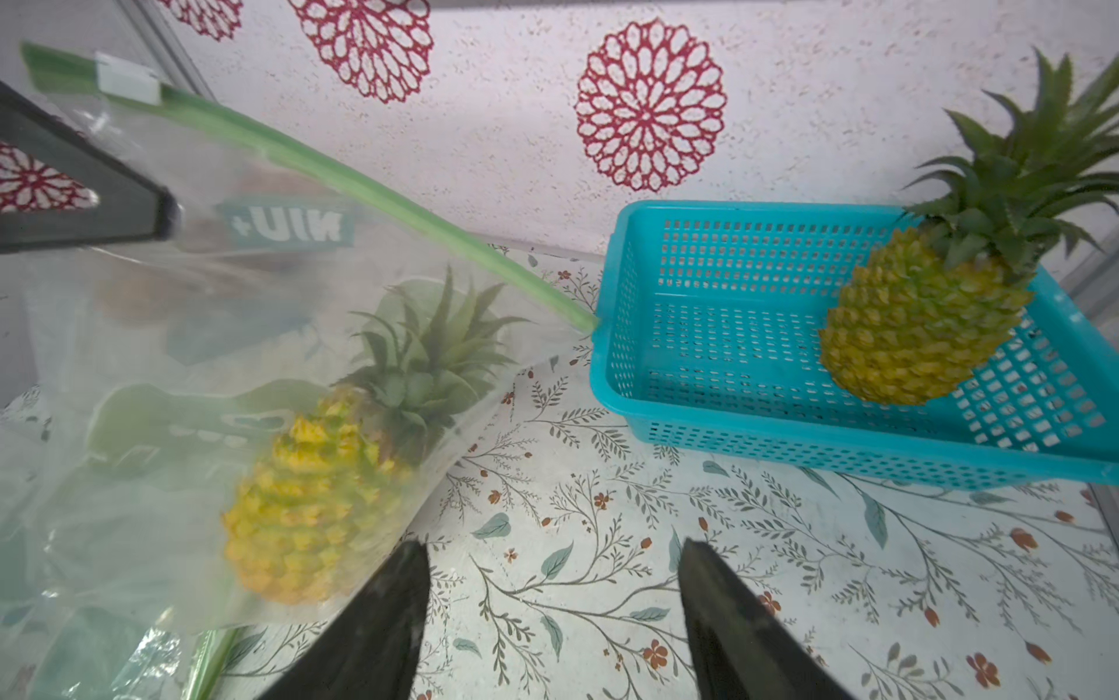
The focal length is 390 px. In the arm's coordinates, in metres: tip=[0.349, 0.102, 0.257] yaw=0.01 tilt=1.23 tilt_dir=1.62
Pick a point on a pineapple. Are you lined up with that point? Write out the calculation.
Pineapple: pixel (930, 307)
Spot straight below the gripper: (593, 681)
Error right in the image ~ 0.269 m
Error up in the image ~ 0.191 m
Image right, in the arm's axes = (cos(yaw), sin(yaw)) = (cos(0.01), sin(0.01)) = (1.000, 0.010)
Image up, in the arm's axes = (-sin(yaw), cos(yaw)) = (-0.010, 1.000)
Move = error right * image right + error up * image up = 0.269 * (1.000, 0.010) + 0.191 * (-0.010, 1.000) = (0.267, 0.194) m
Goal = tip + move = (0.349, 0.102) + (0.267, 0.194) = (0.616, 0.296) m
Length of the move = sqrt(0.267**2 + 0.194**2) = 0.330 m
Lined up (within 0.02 m)? 0.330 >= 0.02, so no
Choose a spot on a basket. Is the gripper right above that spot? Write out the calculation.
Basket: pixel (724, 280)
Spot straight below the gripper: (593, 681)
Error right in the image ~ 0.180 m
Error up in the image ~ 0.345 m
Image right, in the arm's axes = (cos(yaw), sin(yaw)) = (cos(0.01), sin(0.01)) = (1.000, 0.010)
Image up, in the arm's axes = (-sin(yaw), cos(yaw)) = (-0.010, 1.000)
Move = error right * image right + error up * image up = 0.180 * (1.000, 0.010) + 0.345 * (-0.010, 1.000) = (0.177, 0.347) m
Goal = tip + move = (0.349, 0.102) + (0.177, 0.347) = (0.526, 0.449) m
Length of the move = sqrt(0.177**2 + 0.347**2) = 0.390 m
Lined up (within 0.02 m)? 0.390 >= 0.02, so no
